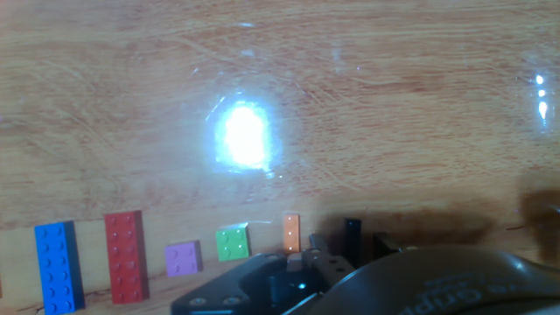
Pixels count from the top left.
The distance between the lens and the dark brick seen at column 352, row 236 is 22 cm.
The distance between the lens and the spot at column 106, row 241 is 22 cm.
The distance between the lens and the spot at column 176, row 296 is 22 cm.
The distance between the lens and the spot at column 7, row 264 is 22 cm.
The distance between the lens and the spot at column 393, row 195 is 22 cm.
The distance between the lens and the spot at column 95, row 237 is 22 cm.
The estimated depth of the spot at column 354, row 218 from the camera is 22 cm.
